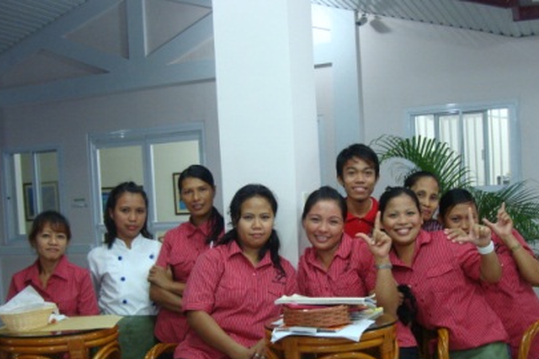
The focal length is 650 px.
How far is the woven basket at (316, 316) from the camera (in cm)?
202.6
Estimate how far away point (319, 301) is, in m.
2.057
